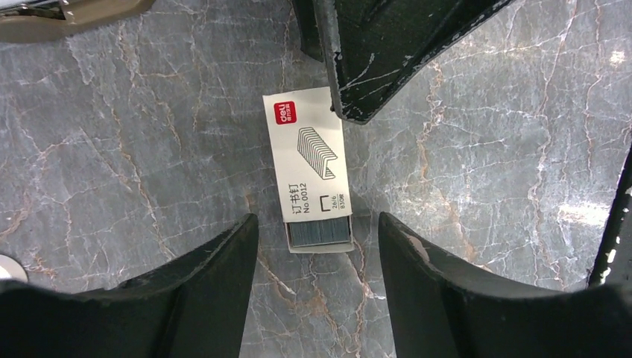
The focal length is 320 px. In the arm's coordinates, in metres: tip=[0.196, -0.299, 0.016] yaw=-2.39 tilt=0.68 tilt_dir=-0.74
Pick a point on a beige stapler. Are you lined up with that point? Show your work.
Beige stapler: pixel (40, 20)
Spot straight below the gripper: (316, 220)
Offset right in the image ≈ -0.103 m
Offset up in the image ≈ 0.084 m
Image right, in the arm's axes = (cos(yaw), sin(yaw)) = (cos(-2.39), sin(-2.39)) = (-0.731, -0.683)
Image up, in the arm's axes = (-sin(yaw), cos(yaw)) = (0.683, -0.731)
Move = offset right × image right + offset up × image up = -0.103 × (-0.731, -0.683) + 0.084 × (0.683, -0.731) = (0.133, 0.009) m
Goal = tip + move = (0.196, -0.299) + (0.133, 0.009) = (0.329, -0.290) m
Distance to move = √(0.133² + 0.009²) = 0.133 m
Lined up (within 0.02 m)? 0.133 ≥ 0.02, so no
